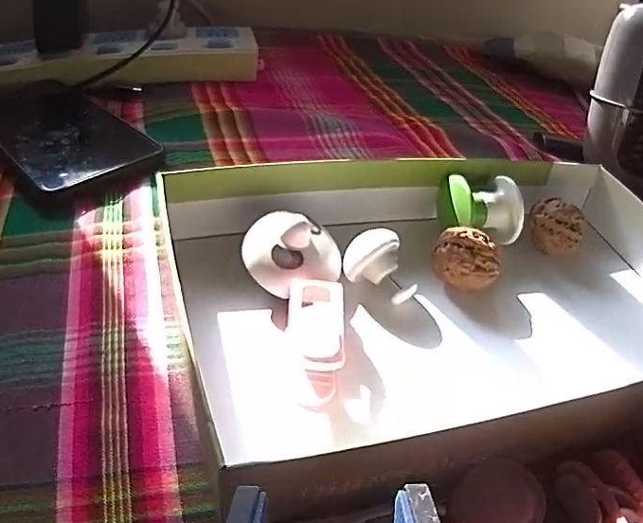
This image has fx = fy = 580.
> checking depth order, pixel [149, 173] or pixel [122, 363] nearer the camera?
Pixel [122, 363]
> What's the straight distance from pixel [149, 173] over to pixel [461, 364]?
Roughly 189 mm
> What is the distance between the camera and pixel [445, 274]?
Roughly 243 mm
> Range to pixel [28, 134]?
Roughly 315 mm
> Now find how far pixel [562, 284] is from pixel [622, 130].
Roughly 149 mm
